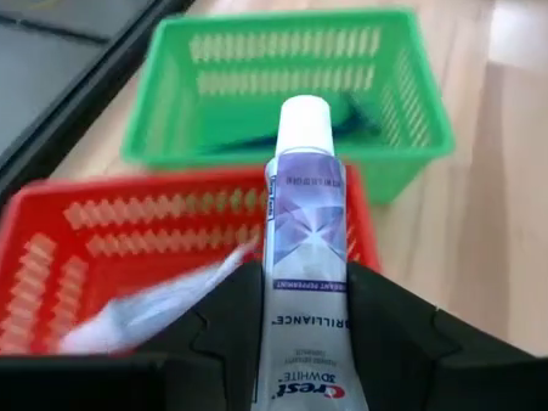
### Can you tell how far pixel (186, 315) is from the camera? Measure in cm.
7.3 cm

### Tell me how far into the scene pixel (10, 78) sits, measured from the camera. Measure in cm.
167.1 cm

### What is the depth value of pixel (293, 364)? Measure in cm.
9.2 cm

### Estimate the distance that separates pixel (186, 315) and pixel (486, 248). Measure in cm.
18.4 cm

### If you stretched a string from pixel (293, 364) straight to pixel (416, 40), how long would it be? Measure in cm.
19.4 cm

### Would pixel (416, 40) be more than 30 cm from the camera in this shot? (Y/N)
N

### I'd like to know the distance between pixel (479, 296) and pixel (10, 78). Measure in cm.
201.7 cm

